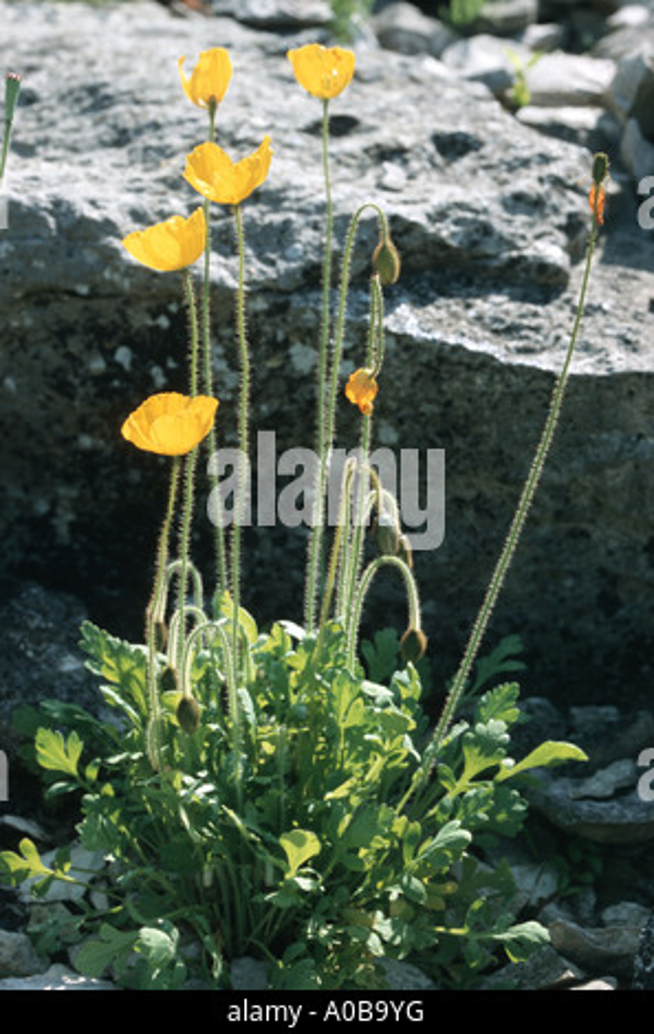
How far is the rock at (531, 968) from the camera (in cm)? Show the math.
Edges: (480, 986), (576, 968)
Physical span ≈ 18.8 cm
Apparent span = √((576 − 480)² + (986 − 968)²) = 98 px
Focal length ≈ 1510 px
Depth = focal length × physical span ÷ apparent span = 1510 × 18.8 ÷ 98 = 289.7 cm
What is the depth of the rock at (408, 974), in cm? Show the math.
Edges: (381, 976), (433, 983)
Physical span ≈ 10.0 cm
Apparent span = √((433 − 381)² + (983 − 976)²) = 52 px
Depth = focal length × physical span ÷ apparent span = 1510 × 10.0 ÷ 52 = 290.4 cm
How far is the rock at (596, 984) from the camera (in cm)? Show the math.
Edges: (571, 987), (617, 986)
Physical span ≈ 8.7 cm
Apparent span = √((617 − 571)² + (987 − 986)²) = 46 px
Depth = focal length × physical span ÷ apparent span = 1510 × 8.7 ÷ 46 = 285.6 cm
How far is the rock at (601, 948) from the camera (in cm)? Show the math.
Edges: (549, 932), (640, 940)
Physical span ≈ 17.9 cm
Apparent span = √((640 − 549)² + (940 − 932)²) = 91 px
Depth = focal length × physical span ÷ apparent span = 1510 × 17.9 ÷ 91 = 297.0 cm
